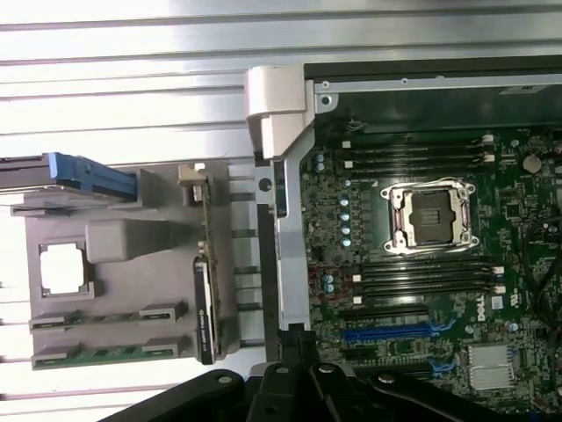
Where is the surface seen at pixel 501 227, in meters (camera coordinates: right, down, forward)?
(0.237, 0.013, 0.366)

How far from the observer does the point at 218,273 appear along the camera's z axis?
367mm

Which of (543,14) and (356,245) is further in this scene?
(543,14)

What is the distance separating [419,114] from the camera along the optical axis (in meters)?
0.294

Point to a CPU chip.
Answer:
[63, 267]

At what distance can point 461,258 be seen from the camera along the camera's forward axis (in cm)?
36.2

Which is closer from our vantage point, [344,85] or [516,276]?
[344,85]

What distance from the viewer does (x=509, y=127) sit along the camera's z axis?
1.200 feet

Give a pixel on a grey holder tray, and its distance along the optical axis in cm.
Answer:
(133, 256), 24.2 cm

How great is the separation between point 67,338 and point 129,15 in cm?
35.8

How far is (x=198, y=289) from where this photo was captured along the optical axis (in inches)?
11.63

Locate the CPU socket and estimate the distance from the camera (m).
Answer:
(430, 214), 0.362 m

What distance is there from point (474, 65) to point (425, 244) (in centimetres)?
19.3

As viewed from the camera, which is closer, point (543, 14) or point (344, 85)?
point (344, 85)

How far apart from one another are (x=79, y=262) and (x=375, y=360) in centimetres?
32.2

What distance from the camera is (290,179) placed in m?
0.227

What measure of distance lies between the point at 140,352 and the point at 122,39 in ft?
1.111

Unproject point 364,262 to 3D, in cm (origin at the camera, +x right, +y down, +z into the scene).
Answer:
(8.8, 4.9, 36.0)

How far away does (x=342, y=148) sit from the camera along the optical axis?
357 mm

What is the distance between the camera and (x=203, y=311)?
29.5 centimetres
